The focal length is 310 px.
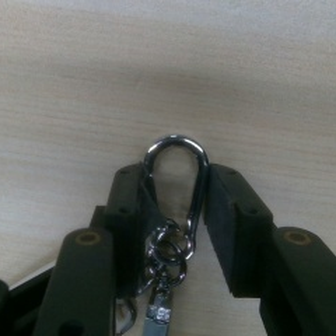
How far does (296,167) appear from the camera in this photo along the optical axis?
113 mm

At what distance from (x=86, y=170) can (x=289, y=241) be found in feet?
0.240

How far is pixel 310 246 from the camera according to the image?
68 mm

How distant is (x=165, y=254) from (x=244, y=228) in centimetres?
3.2

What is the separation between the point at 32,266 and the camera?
0.127 metres

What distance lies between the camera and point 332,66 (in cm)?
10.1

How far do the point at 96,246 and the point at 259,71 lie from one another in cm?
7.5

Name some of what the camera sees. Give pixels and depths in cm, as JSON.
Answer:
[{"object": "carabiner", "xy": [175, 184], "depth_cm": 9.4}]

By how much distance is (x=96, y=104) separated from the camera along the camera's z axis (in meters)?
0.103

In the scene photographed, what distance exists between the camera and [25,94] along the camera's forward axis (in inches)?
4.00

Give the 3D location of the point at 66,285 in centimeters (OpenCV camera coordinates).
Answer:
(-1.8, 2.1, 5.4)

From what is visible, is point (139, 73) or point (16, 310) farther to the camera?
point (139, 73)

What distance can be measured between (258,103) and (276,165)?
24mm

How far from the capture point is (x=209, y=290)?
13.3 centimetres

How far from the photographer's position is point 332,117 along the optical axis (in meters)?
0.106

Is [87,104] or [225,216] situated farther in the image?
[87,104]

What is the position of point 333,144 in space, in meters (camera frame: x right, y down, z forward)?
(0.058, -0.008, 0.110)

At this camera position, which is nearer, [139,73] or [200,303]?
[139,73]
